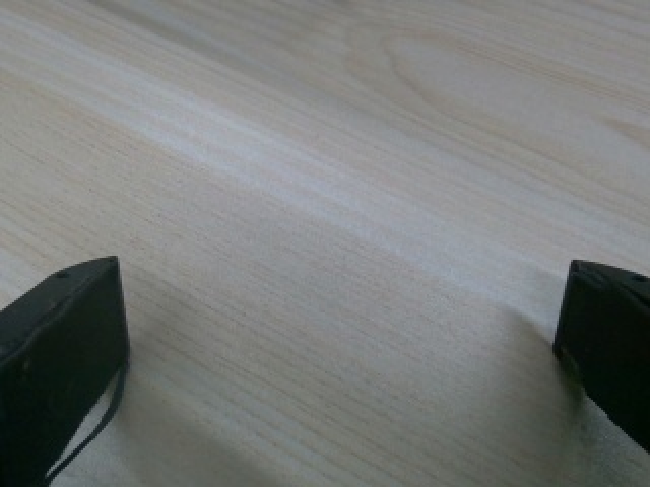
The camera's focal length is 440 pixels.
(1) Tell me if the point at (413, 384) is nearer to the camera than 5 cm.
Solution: no
